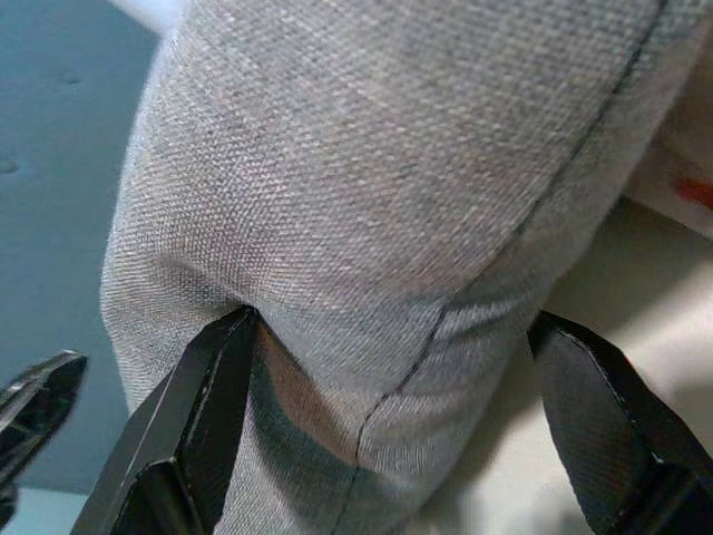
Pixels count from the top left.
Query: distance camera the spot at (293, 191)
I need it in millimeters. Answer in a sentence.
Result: The range from the camera to the spot at (293, 191) is 65mm.
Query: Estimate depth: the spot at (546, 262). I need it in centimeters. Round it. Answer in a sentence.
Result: Along the camera's viewing axis, the spot at (546, 262) is 7cm out.
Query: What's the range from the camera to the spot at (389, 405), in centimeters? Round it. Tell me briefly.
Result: The spot at (389, 405) sits 9cm from the camera.
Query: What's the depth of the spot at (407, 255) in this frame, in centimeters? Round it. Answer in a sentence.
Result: From the viewpoint of this photo, the spot at (407, 255) is 6cm away.
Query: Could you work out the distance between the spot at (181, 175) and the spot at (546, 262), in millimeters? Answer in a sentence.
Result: The spot at (181, 175) and the spot at (546, 262) sit about 59mm from each other.
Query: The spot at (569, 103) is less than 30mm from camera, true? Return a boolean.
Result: False
